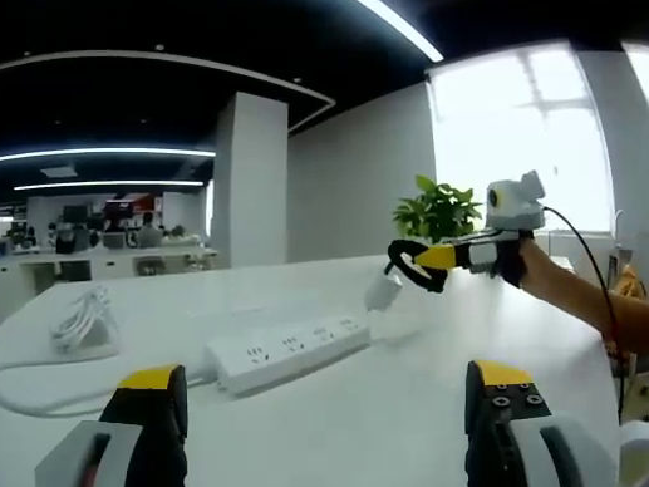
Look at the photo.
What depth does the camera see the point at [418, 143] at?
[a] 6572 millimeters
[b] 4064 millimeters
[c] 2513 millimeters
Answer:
c
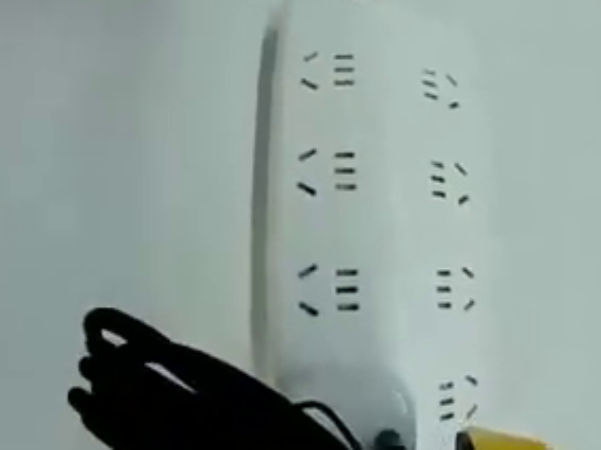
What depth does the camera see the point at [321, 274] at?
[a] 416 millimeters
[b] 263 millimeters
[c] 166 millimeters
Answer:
c
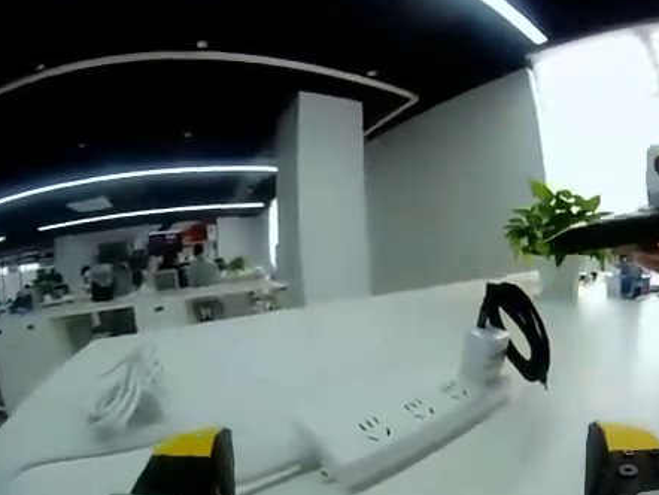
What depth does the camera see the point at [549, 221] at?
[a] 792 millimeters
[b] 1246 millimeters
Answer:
a
